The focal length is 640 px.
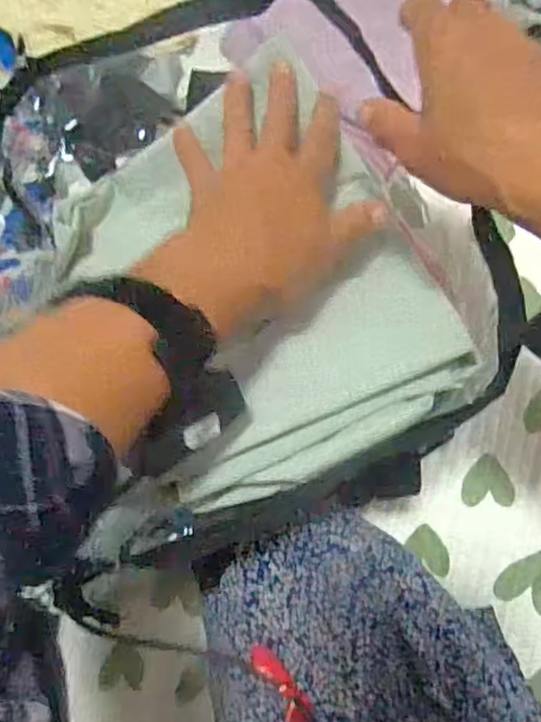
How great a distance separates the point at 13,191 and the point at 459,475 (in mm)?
404

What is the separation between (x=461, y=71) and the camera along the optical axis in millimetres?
319

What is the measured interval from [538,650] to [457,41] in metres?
0.450

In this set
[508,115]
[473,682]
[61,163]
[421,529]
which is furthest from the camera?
[421,529]

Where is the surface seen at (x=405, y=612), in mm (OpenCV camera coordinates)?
(94, 175, 423)

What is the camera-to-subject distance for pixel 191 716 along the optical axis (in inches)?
20.34

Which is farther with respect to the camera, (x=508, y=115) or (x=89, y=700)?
(x=89, y=700)

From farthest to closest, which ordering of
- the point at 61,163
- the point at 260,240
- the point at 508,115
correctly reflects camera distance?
the point at 61,163
the point at 260,240
the point at 508,115

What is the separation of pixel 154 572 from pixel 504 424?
32.3 centimetres

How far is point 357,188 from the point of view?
1.541ft

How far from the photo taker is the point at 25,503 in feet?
0.703

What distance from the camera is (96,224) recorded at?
50.6cm

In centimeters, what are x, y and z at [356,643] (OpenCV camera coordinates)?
(5.7, 18.7, 40.2)

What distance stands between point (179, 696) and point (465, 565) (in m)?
0.270

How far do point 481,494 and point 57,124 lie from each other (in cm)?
43.1

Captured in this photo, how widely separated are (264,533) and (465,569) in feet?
0.647

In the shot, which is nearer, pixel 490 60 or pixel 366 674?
pixel 490 60

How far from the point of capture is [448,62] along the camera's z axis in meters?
0.322

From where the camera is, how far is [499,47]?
31.8 centimetres

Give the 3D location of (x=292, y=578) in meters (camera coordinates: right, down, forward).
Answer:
(0.015, 0.150, 0.425)

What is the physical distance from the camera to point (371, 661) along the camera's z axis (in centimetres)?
39.8

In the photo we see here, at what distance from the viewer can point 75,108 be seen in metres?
0.481

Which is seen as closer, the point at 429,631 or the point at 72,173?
the point at 429,631
